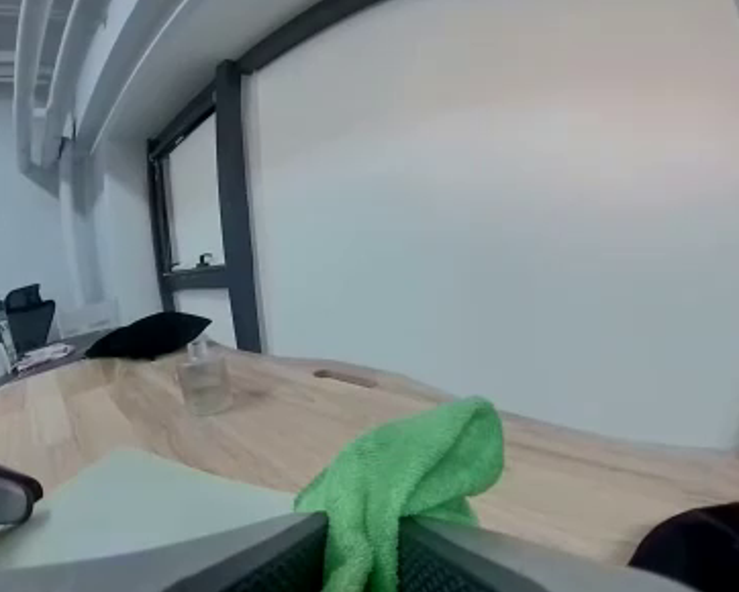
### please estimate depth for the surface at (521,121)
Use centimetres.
Approximately 61.1 centimeters.

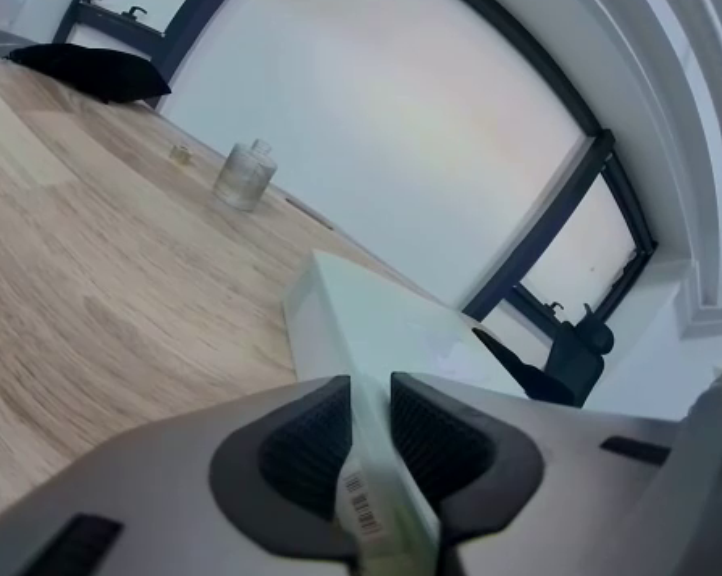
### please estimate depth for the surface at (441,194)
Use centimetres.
Approximately 85.0 centimeters.

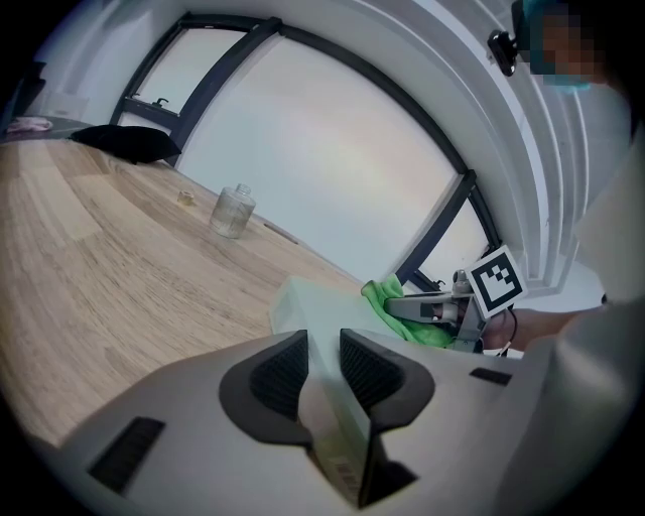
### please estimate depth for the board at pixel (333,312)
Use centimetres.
Approximately 14.8 centimeters.

